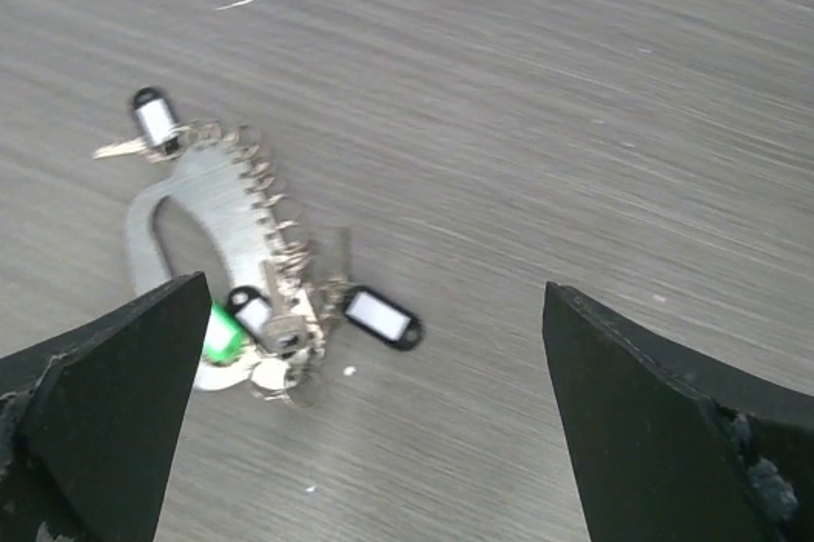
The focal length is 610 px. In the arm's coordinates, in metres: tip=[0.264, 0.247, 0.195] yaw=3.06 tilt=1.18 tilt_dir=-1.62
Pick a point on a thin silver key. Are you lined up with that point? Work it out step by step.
Thin silver key: pixel (285, 330)
Spot straight below the gripper: (403, 361)
Gap right in the picture ≈ -0.064 m
Gap up in the picture ≈ 0.017 m
Picture right, in the arm's axes = (cos(yaw), sin(yaw)) = (cos(3.06), sin(3.06)) = (-0.997, 0.082)
Picture up, in the arm's axes = (-sin(yaw), cos(yaw)) = (-0.082, -0.997)
Move = gap right * picture right + gap up * picture up = -0.064 * (-0.997, 0.082) + 0.017 * (-0.082, -0.997) = (0.062, -0.022) m
Target = tip + move = (0.264, 0.247) + (0.062, -0.022) = (0.326, 0.225) m
Distance to move = sqrt(0.062^2 + (-0.022)^2) = 0.066 m
Lined up (within 0.02 m)? 0.066 >= 0.02, so no
